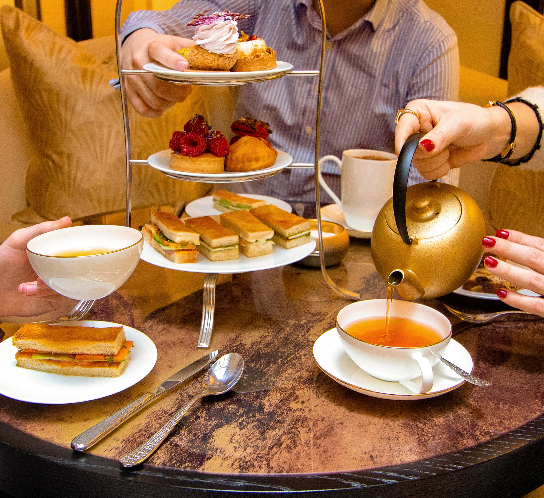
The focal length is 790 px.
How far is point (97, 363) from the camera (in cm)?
80.5
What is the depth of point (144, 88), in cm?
109.4
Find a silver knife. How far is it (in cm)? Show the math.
Pixel: (139, 404)
Endpoints: (71, 448), (219, 350)
Size in pixels = sqrt((219 - 71)^2 + (448 - 350)^2) = 178 px
Physical size: about 17.2 cm
Depth = focal length * physical size / size in pixels = 790 * 17.2 / 178 = 76.3 cm
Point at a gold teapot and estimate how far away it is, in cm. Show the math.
Pixel: (426, 234)
Endpoints: (414, 135), (434, 296)
Size in pixels = sqrt((434 - 414)^2 + (296 - 135)^2) = 162 px
Physical size: about 17.9 cm
Depth = focal length * physical size / size in pixels = 790 * 17.9 / 162 = 87.3 cm
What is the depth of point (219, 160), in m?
1.010
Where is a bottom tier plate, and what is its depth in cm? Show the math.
Pixel: (233, 265)
Endpoints: (143, 260), (314, 248)
Size in pixels = sqrt((314 - 143)^2 + (260 - 248)^2) = 171 px
Physical size: about 21.5 cm
Depth = focal length * physical size / size in pixels = 790 * 21.5 / 171 = 99.3 cm
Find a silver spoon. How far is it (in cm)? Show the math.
Pixel: (210, 387)
Endpoints: (125, 467), (241, 357)
Size in pixels = sqrt((241 - 125)^2 + (467 - 357)^2) = 160 px
Physical size: about 16.4 cm
Depth = focal length * physical size / size in pixels = 790 * 16.4 / 160 = 81.0 cm
